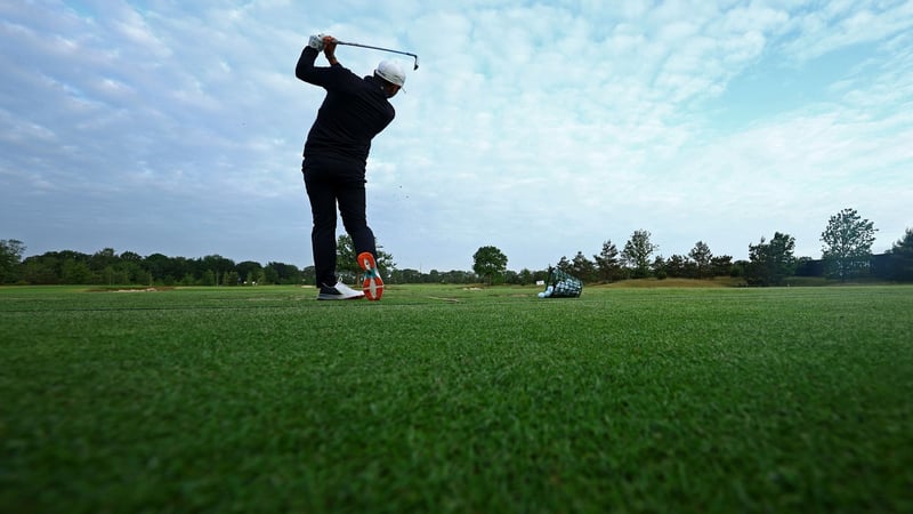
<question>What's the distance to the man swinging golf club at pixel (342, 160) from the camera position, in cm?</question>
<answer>322.1 cm</answer>
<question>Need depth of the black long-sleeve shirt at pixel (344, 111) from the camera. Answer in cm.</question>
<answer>317.5 cm</answer>
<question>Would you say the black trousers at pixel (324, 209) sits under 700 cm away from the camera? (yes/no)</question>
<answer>yes</answer>
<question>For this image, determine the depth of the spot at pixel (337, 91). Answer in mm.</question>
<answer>3115 mm</answer>
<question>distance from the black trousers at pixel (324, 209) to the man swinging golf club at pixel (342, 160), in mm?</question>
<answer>373 mm</answer>
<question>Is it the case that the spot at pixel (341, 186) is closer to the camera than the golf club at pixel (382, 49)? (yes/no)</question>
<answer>yes</answer>
